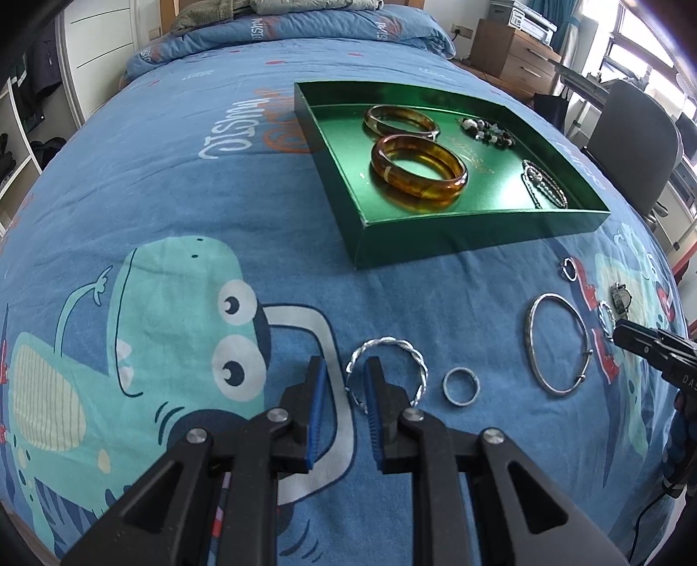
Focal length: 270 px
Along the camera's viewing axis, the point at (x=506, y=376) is 12.4 centimeters out.
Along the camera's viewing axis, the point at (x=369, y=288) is 14.1 centimeters out.
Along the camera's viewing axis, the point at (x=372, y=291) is 14.1 centimeters out.
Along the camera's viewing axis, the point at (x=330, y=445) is 10.6 centimeters out.
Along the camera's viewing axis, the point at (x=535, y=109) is 110.3 centimeters out.
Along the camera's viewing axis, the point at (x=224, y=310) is 12.8 centimeters out.
